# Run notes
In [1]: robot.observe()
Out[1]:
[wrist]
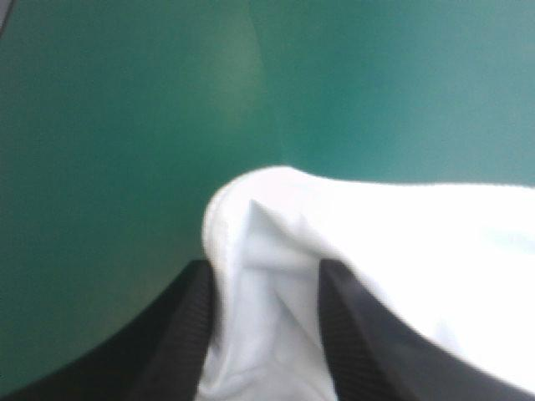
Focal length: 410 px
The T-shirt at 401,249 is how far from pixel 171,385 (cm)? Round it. 8 cm
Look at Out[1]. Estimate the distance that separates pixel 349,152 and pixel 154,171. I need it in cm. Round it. approx 8 cm
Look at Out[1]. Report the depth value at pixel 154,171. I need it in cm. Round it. Somewhere near 17 cm.
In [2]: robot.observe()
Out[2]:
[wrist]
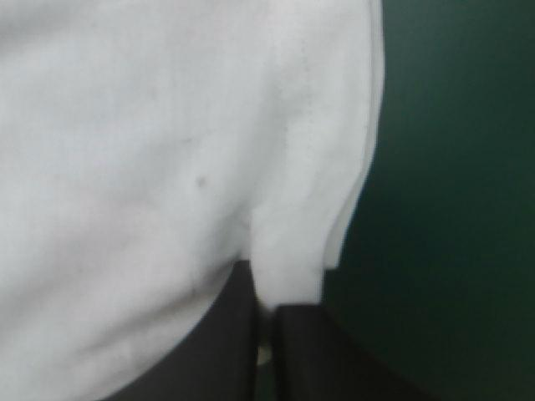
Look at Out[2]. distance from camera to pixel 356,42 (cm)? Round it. I'd estimate 10 cm.
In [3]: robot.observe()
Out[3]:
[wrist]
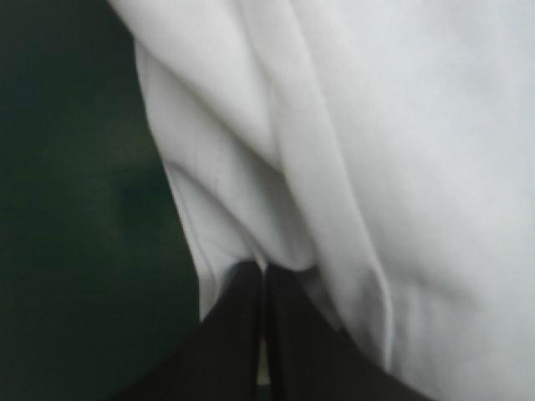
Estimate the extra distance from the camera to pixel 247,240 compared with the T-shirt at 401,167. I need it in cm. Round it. 2 cm behind.
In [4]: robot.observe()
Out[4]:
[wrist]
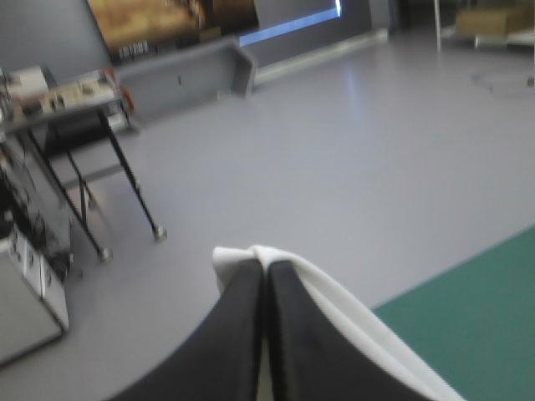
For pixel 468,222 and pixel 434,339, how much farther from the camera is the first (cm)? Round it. Pixel 468,222 sits 123 cm further back.
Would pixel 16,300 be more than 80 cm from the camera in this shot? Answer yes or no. Yes
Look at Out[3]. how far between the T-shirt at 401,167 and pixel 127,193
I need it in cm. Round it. I get 6 cm.
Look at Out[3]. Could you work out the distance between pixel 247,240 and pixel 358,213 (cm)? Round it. About 3 cm apart.
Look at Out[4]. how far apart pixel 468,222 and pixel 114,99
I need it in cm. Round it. Just about 181 cm.
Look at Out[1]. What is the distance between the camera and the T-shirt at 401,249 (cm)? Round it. That's 13 cm.
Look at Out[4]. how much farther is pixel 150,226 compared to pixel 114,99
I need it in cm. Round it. It's 55 cm deeper.
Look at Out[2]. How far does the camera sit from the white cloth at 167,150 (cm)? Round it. The camera is 10 cm from the white cloth at 167,150.
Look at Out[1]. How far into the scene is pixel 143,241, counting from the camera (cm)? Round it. Approximately 17 cm.
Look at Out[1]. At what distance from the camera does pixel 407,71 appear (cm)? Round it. Maybe 16 cm.
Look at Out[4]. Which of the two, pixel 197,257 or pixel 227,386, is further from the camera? That would be pixel 197,257.
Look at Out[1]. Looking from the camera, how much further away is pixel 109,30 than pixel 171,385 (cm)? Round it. By about 11 cm.
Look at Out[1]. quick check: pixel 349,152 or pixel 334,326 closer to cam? Pixel 334,326, I think.
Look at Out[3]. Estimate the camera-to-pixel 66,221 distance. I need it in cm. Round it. Roughly 10 cm.
